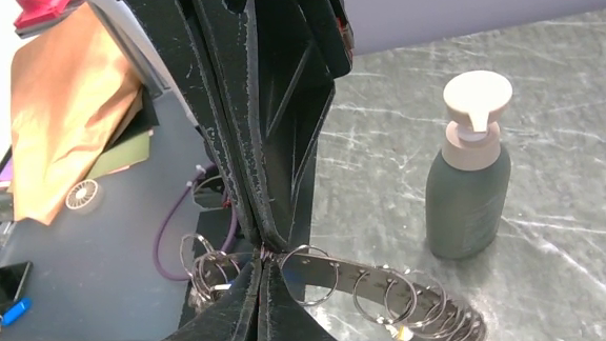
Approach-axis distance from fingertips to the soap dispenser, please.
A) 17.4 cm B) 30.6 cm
A
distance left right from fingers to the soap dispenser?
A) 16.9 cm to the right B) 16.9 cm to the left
A
